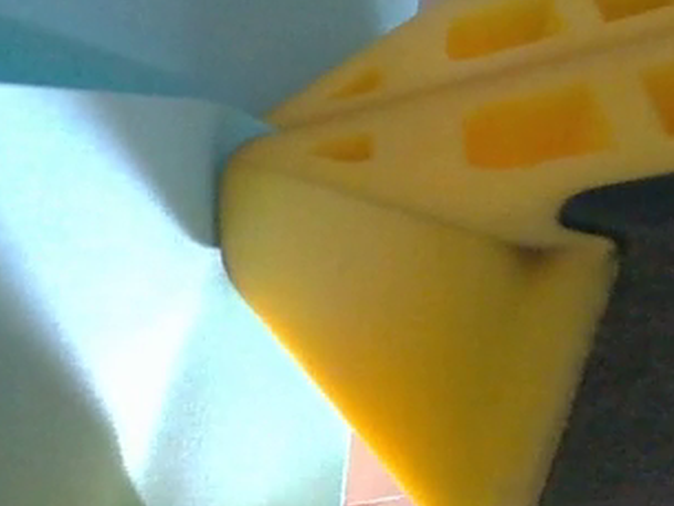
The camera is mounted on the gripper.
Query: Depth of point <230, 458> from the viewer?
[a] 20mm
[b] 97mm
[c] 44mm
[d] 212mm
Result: [b]
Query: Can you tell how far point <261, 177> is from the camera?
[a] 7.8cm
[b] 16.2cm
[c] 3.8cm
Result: [a]
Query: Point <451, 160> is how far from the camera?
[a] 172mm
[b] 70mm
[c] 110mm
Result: [b]
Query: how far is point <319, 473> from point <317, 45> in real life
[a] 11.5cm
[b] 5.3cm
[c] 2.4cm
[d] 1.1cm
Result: [b]
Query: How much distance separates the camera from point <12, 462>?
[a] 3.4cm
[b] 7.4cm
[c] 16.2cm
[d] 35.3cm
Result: [b]
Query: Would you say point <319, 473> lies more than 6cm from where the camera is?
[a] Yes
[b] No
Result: [a]
